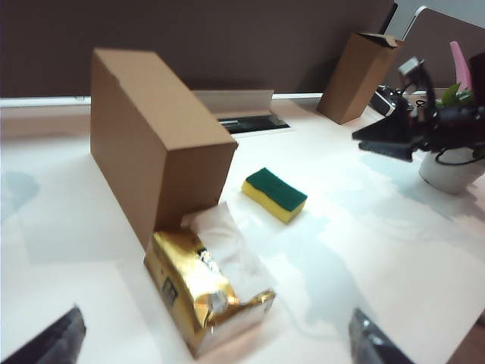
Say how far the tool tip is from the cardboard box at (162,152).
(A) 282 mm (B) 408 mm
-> A
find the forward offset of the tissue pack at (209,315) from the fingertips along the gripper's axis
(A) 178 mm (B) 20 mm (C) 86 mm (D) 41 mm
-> A
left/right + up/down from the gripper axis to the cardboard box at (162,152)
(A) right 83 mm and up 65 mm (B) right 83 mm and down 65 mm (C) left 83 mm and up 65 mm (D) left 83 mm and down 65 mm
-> D
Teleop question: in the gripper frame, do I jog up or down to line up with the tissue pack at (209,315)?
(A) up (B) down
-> B
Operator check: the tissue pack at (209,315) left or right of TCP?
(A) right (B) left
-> B
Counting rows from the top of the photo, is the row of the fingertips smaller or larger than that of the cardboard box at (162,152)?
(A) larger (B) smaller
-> A
